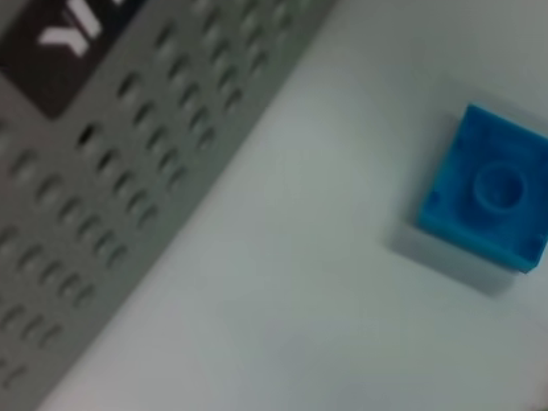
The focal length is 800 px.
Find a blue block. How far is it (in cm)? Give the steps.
Location: (503, 181)
Opposite edges: (472, 252), (527, 130)
Apparent span = sqrt((527 - 472)^2 + (252 - 130)^2) = 134 px
Physical span: about 3.3 cm
Depth = focal length * physical span / apparent span = 800 * 3.3 / 134 = 19.7 cm
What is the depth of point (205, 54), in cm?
14.4
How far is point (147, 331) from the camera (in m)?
0.20
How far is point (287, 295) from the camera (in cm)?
20.3
